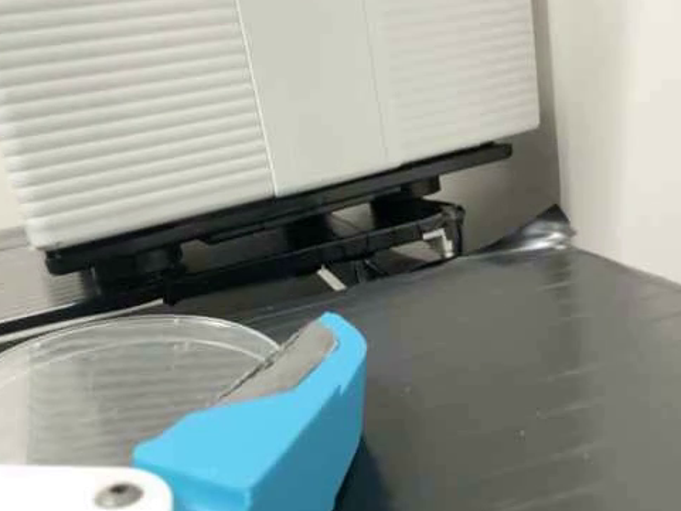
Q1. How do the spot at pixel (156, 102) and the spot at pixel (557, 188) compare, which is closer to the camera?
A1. Going with the spot at pixel (156, 102).

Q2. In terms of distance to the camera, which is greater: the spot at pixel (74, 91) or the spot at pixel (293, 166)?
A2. I think the spot at pixel (293, 166).

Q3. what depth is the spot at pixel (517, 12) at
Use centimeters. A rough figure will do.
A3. Somewhere near 38 cm.

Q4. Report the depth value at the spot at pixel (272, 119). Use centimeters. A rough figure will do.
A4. The depth is 34 cm.

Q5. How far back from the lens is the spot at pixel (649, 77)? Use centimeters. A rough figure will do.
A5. About 36 cm.

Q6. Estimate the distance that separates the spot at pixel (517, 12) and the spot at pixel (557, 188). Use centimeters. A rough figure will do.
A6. Around 12 cm, point to point.

